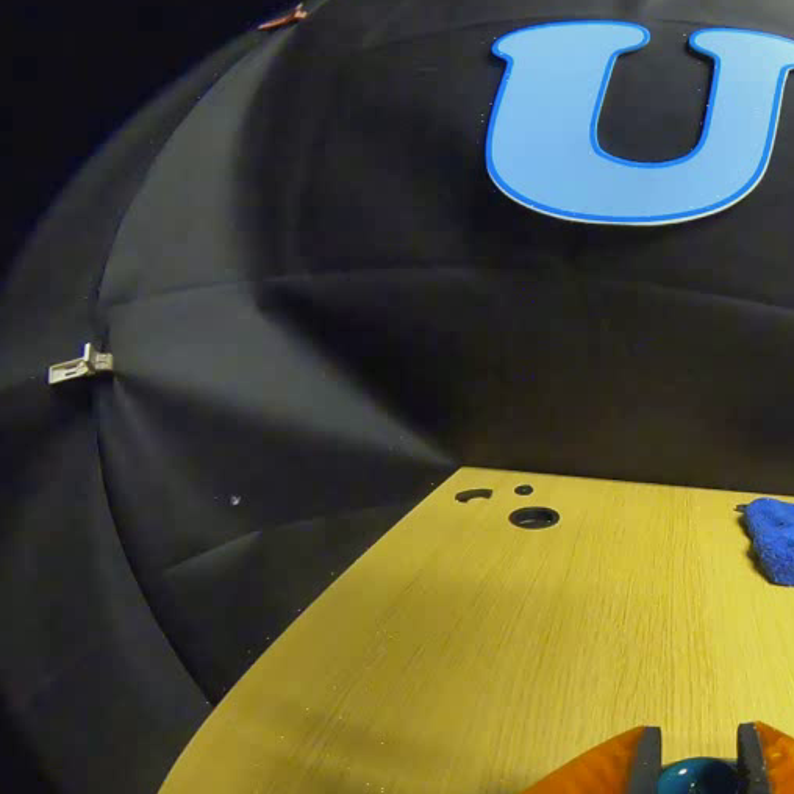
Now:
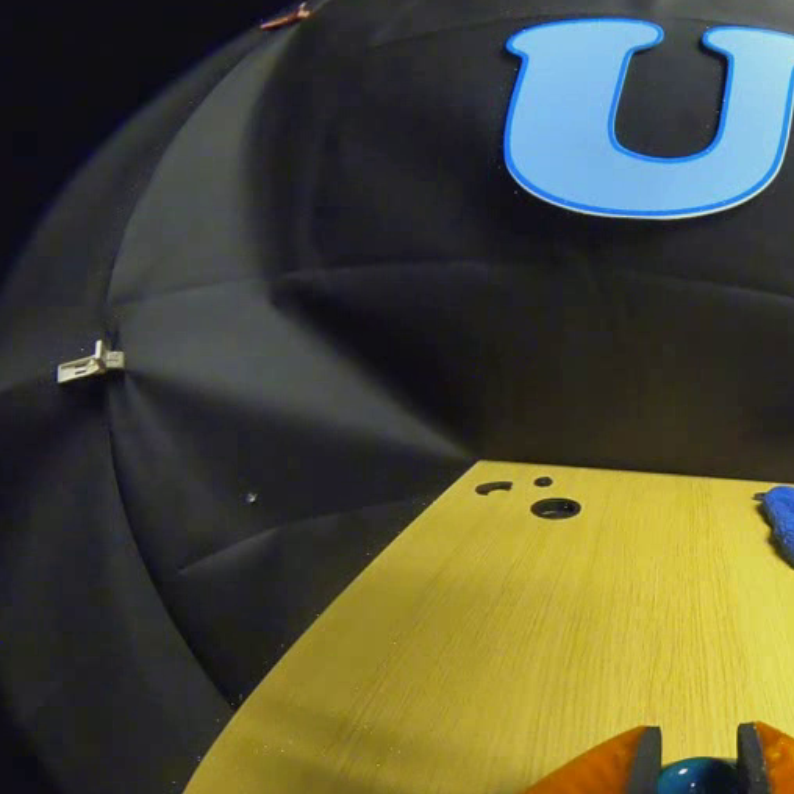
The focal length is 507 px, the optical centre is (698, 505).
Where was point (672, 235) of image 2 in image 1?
[654, 241]
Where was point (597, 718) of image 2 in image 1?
[569, 728]
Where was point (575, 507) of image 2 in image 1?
[554, 516]
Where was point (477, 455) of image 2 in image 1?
[459, 462]
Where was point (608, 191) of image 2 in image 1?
[590, 196]
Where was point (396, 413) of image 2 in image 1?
[379, 418]
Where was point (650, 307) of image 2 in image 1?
[632, 314]
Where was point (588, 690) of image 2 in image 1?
[554, 703]
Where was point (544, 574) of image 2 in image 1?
[519, 583]
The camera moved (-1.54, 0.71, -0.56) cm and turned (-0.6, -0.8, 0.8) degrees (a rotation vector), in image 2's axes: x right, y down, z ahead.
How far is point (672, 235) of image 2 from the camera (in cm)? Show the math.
Same point in image 1: (654, 241)
Lens distortion: too large to triangulate
Depth by eye ~ 44.8 cm
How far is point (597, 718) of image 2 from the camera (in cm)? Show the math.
Same point in image 1: (569, 728)
Lens distortion: too large to triangulate
Depth by eye ~ 27.1 cm
